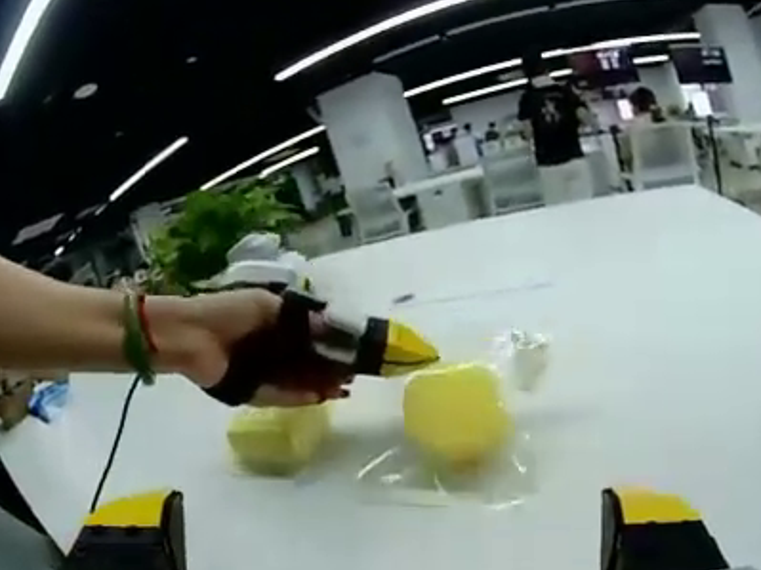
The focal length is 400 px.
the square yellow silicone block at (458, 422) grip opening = 7 cm
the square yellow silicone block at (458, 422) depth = 28 cm
